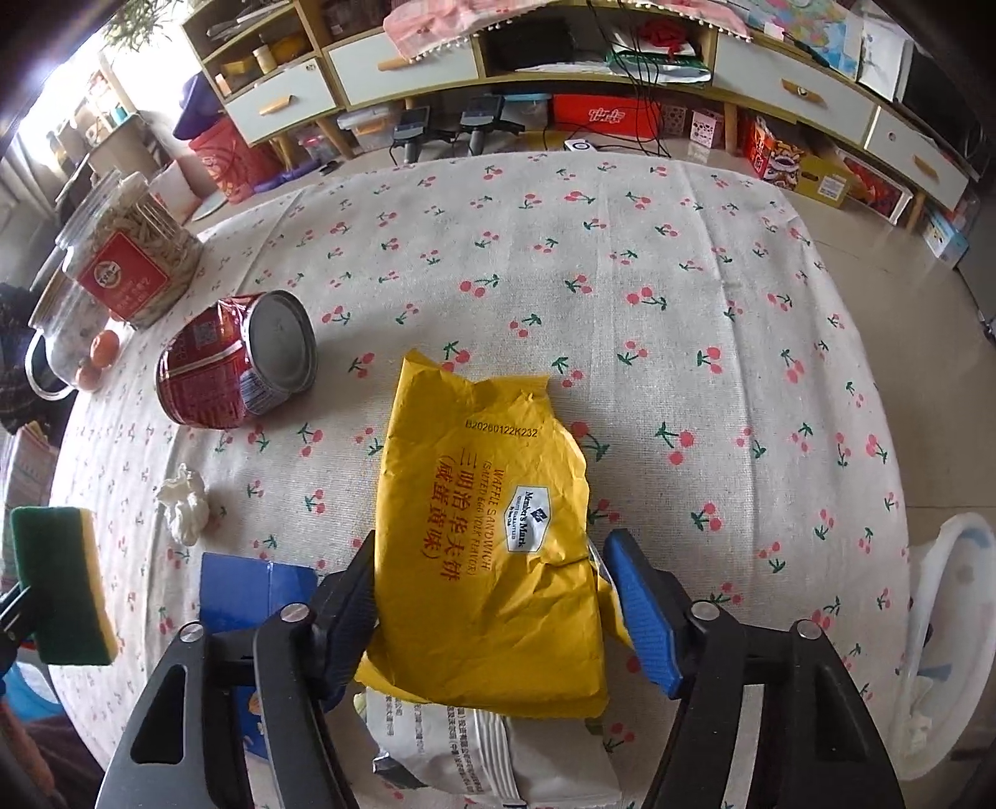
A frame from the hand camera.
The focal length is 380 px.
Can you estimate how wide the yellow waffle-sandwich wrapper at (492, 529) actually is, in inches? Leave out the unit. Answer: 2.4
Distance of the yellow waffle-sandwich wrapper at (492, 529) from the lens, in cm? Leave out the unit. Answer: 10.8
